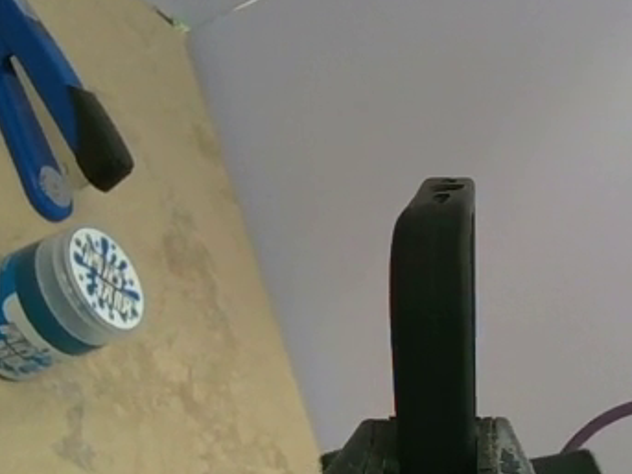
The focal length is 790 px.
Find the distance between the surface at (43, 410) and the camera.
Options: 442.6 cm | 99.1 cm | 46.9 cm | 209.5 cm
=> 46.9 cm
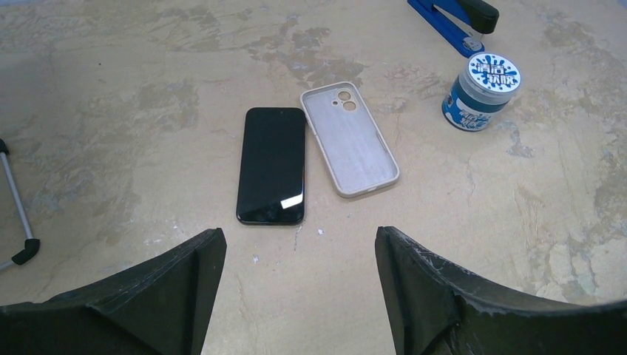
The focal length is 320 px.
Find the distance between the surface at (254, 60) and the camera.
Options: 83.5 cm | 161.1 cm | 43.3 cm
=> 43.3 cm
